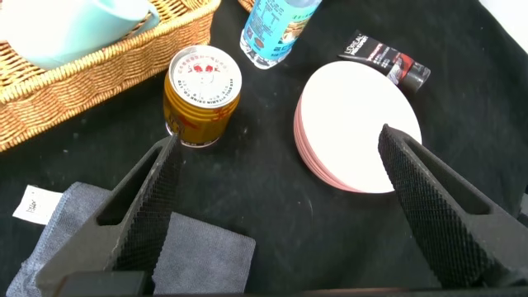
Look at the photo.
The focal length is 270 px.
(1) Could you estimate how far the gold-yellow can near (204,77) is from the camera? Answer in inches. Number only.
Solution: 8.5
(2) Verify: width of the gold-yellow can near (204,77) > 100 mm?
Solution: No.
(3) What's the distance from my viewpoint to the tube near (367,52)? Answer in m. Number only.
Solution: 0.391
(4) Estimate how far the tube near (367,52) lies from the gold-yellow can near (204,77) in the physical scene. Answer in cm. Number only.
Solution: 28.2
